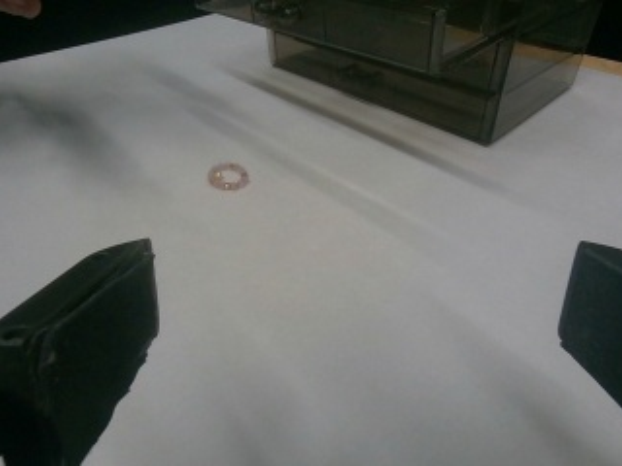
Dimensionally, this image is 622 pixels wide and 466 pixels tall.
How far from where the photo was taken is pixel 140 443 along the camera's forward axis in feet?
0.478

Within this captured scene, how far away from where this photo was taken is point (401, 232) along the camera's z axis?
22.0 cm

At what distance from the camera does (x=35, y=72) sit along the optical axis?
43.9 cm

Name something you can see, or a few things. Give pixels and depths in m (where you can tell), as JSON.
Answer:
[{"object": "ring", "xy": [226, 175]}, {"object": "box", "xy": [409, 47], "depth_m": 0.209}]

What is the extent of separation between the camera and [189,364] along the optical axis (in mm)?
168

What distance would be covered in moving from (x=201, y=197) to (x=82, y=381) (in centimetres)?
19.4

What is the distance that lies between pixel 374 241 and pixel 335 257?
0.023 m

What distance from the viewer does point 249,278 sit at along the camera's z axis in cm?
20.1

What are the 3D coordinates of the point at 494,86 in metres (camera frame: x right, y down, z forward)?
(0.113, -0.090, 0.258)

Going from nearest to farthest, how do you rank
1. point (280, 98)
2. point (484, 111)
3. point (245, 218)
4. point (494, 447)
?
point (494, 447) → point (245, 218) → point (484, 111) → point (280, 98)

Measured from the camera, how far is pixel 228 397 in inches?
6.16

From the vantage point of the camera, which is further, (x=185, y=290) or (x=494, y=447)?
(x=185, y=290)

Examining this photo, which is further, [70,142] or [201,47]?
[201,47]

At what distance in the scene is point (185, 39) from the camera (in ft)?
1.603

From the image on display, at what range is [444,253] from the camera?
8.12 inches

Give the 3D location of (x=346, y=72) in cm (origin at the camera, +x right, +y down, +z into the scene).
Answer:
(3.0, -13.1, 34.5)

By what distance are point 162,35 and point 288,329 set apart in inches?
18.02

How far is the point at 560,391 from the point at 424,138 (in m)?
0.188
